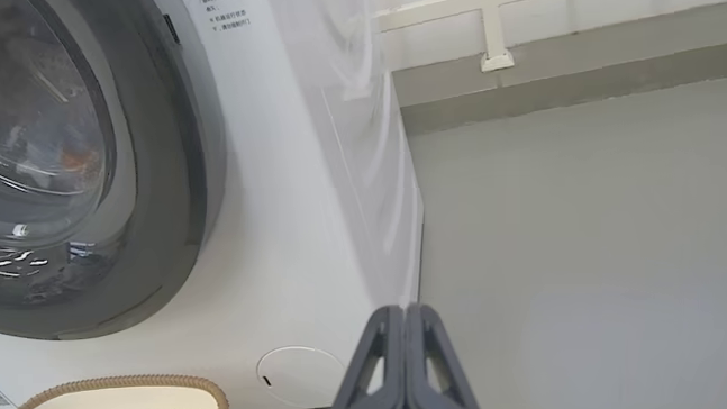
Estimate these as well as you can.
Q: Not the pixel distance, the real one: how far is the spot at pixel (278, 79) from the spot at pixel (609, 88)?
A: Approx. 84.6 cm
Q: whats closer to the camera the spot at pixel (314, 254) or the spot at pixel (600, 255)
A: The spot at pixel (314, 254)
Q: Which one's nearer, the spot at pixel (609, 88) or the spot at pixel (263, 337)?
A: The spot at pixel (263, 337)
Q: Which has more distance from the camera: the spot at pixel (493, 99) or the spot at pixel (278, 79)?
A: The spot at pixel (493, 99)
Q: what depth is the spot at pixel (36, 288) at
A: Approx. 49.6 cm
